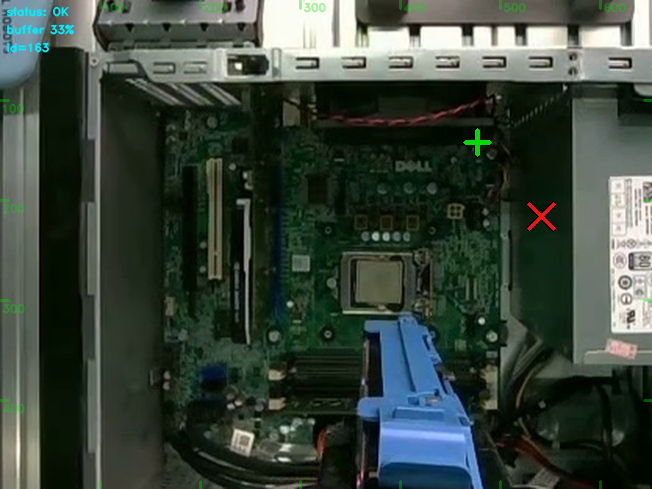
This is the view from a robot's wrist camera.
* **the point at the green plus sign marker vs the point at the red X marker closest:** the point at the red X marker
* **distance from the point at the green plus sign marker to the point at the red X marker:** 3.8 inches
